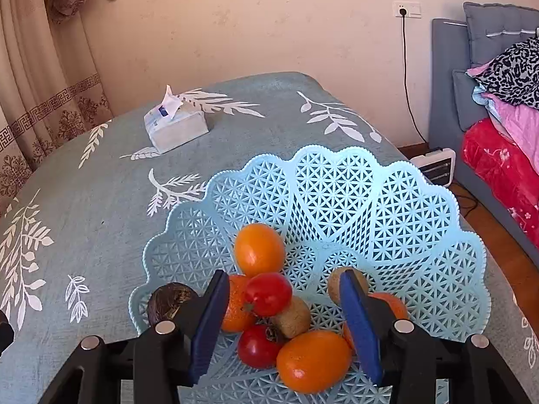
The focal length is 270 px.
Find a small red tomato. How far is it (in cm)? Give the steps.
Pixel: (269, 292)
Opposite edges: (255, 276), (281, 310)
Size in pixels = sqrt((281 - 255)^2 + (310 - 276)^2) = 43 px
True size: about 2.4 cm
Distance = focal length * true size / size in pixels = 270 * 2.4 / 43 = 15.1 cm
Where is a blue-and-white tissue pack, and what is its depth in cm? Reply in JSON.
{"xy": [173, 122], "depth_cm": 37.4}
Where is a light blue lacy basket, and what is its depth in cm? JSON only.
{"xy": [339, 208], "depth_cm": 21.6}
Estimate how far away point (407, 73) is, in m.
1.190
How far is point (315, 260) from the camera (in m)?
0.201
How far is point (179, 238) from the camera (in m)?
0.190
